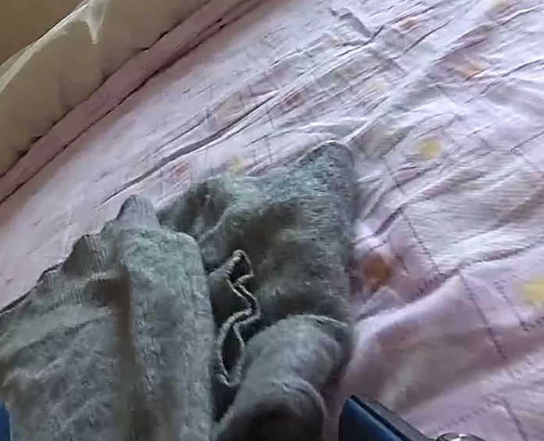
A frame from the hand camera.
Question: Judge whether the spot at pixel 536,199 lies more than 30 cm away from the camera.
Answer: No

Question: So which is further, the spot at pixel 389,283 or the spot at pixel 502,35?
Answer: The spot at pixel 502,35

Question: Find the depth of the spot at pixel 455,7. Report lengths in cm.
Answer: 29 cm

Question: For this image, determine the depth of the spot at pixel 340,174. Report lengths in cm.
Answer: 22 cm

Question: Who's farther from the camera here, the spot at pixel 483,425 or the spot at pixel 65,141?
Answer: The spot at pixel 65,141

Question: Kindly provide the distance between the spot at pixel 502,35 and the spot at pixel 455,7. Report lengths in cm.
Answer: 6 cm

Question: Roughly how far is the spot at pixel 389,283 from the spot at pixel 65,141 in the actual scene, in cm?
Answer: 56 cm

